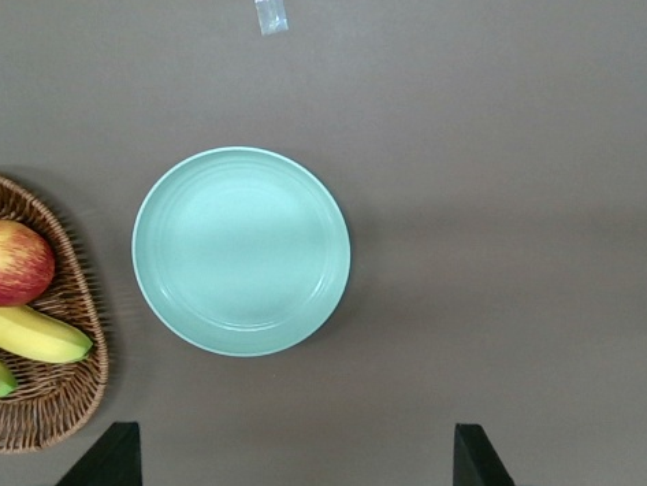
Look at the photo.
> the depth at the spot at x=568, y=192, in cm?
49.8 centimeters
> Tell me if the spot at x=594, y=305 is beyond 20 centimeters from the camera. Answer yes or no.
Yes
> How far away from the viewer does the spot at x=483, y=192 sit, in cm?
49.7 centimeters
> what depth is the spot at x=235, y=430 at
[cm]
55.4 centimeters
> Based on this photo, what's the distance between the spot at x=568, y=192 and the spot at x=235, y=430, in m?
0.408 meters
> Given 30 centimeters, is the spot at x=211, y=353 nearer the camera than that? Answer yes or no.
No
